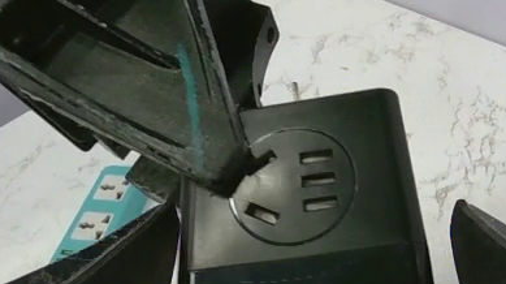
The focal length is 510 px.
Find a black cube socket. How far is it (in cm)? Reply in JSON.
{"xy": [306, 269], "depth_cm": 11.6}
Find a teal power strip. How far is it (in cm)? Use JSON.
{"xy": [112, 203], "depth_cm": 52.5}
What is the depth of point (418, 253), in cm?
11.5
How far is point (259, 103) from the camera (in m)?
0.220
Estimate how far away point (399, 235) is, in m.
0.116
